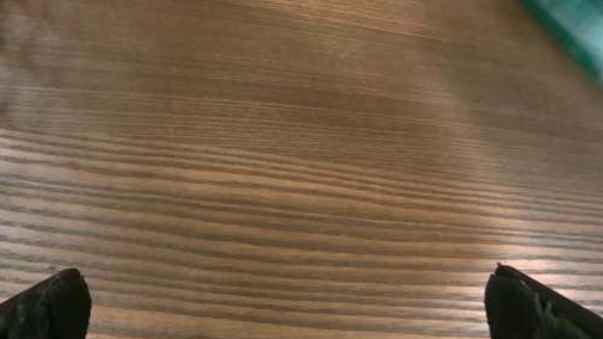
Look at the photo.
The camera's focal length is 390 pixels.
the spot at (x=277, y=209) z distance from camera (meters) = 0.220
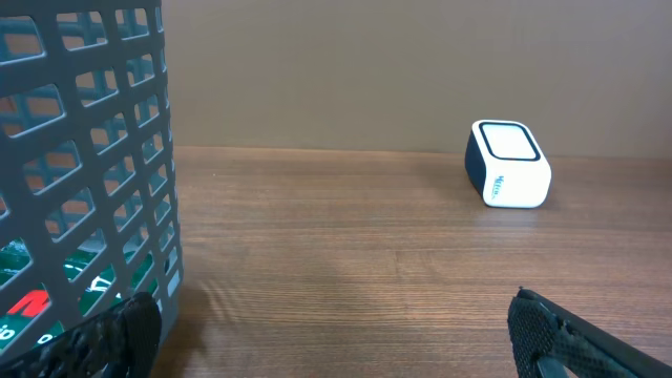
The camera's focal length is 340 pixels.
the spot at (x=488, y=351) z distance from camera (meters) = 0.282
